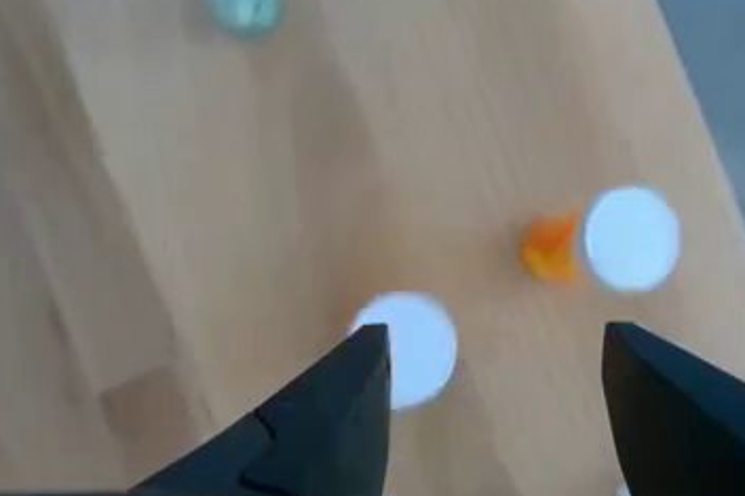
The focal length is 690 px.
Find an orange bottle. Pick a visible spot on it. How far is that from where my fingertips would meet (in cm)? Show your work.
Where the fingertips would meet: at (509, 349), depth ≈ 10.9 cm
Orange bottle: at (556, 248), depth ≈ 21.7 cm
Forward = object depth - fingertip depth = 21.7 - 10.9 = 10.8 cm
Right of the fingertips ≈ 2.5 cm
Down from the fingertips ≈ -1.4 cm
Distance = √(forward² + right² + down²) = √(10.8² + 2.5² + (-1.4)²) = 11.2 cm
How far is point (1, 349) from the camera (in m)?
0.33
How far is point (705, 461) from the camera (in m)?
0.07
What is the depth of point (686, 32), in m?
1.38
